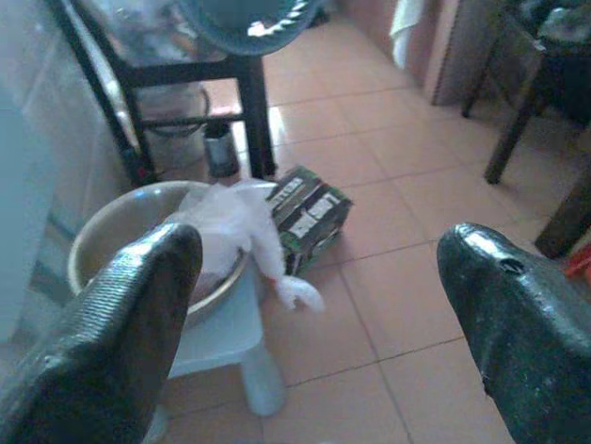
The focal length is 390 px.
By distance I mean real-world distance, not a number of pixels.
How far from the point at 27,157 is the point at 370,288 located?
74.8 cm

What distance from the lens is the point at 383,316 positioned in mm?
908

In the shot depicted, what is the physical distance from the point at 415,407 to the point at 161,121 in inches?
37.08

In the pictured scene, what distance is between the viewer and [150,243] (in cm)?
8.1

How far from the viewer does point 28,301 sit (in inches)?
18.77

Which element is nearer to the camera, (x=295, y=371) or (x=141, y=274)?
(x=141, y=274)

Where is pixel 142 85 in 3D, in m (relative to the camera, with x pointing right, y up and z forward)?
(-0.382, 0.341, 0.958)

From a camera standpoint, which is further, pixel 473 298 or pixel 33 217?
pixel 33 217

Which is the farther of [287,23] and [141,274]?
[287,23]

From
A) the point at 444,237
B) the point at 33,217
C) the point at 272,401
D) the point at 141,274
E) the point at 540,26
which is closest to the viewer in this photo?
the point at 141,274

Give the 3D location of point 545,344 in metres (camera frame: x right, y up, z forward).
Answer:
(0.040, -0.020, 0.061)

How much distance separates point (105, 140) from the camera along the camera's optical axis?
989 mm

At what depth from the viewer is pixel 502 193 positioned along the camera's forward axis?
1.177 metres

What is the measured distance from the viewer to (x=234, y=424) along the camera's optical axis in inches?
30.15

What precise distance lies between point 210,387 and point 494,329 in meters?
0.841

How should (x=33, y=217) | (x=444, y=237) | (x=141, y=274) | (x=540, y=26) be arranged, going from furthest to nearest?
(x=540, y=26) → (x=33, y=217) → (x=444, y=237) → (x=141, y=274)

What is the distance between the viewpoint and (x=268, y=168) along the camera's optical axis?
121.5cm

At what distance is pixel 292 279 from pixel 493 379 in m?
0.673

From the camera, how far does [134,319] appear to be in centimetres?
6.4

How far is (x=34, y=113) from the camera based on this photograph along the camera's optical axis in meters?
0.672

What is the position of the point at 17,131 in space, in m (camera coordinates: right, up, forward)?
(-0.390, 0.127, 0.537)

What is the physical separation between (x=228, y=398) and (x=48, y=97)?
69.4cm

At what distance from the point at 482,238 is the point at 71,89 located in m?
0.968
